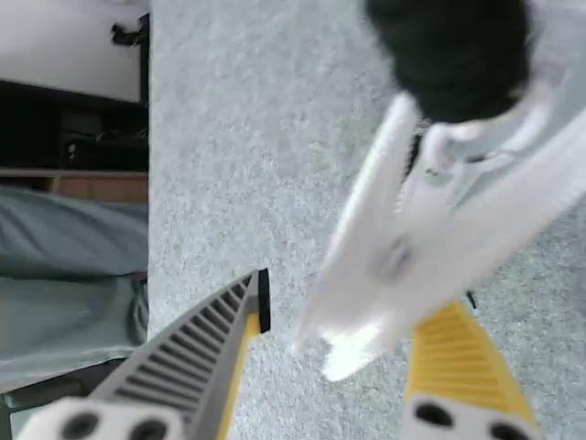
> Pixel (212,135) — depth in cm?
42.8 cm
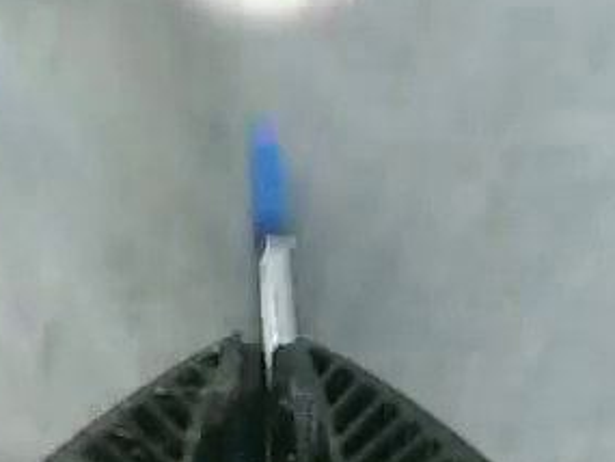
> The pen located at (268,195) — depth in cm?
28.1 cm
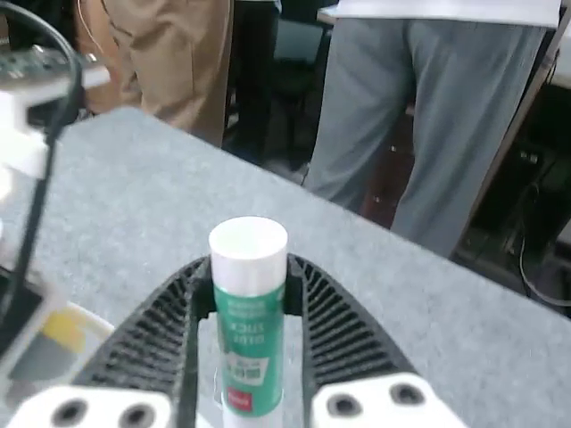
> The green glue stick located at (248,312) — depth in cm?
11.7 cm
